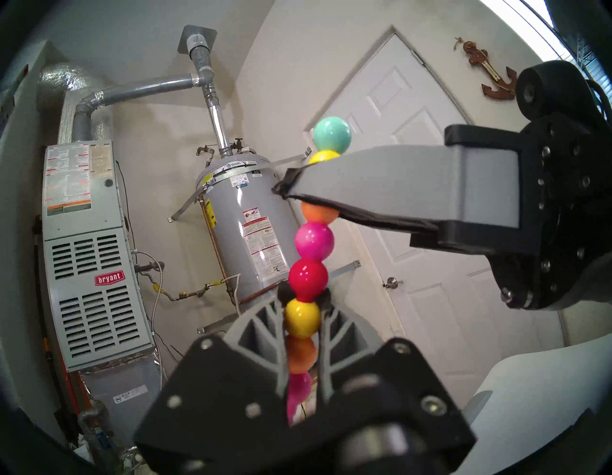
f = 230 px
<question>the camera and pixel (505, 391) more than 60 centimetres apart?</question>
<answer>No.</answer>
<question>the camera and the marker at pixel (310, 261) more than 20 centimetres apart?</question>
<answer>No.</answer>
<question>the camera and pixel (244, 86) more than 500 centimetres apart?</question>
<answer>No.</answer>
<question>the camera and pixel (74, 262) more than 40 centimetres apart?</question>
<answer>Yes.</answer>
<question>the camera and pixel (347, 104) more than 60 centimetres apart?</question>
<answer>Yes.</answer>
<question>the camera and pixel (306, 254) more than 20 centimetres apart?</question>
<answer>No.</answer>
